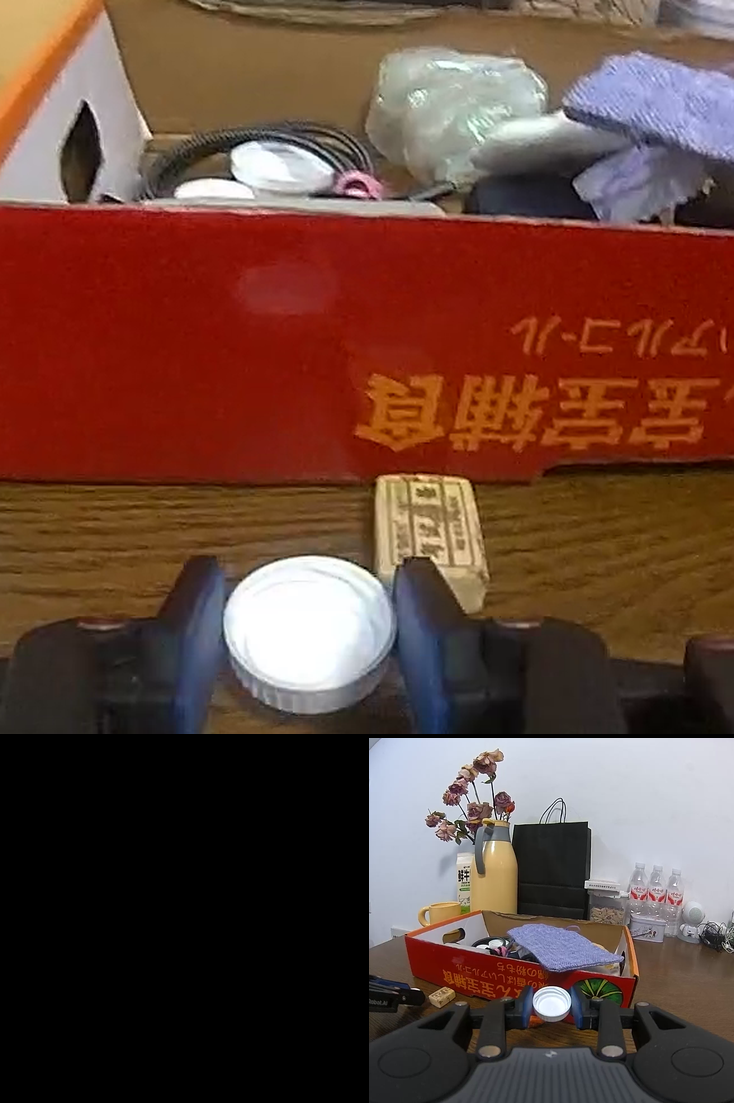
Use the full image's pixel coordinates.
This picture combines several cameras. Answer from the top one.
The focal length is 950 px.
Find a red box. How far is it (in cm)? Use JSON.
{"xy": [447, 338], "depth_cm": 19.6}
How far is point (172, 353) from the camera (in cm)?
19.4
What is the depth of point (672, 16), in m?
0.59
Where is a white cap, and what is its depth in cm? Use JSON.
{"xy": [309, 652], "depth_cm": 13.0}
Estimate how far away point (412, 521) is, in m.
0.20
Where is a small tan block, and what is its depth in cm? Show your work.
Pixel: (430, 525)
Edges: (372, 544), (484, 544)
Size in pixels = 484 − 372 = 112 px
Real size ≈ 2.3 cm
Depth = focal length × real size / size in pixels = 950 × 2.3 / 112 = 19.5 cm
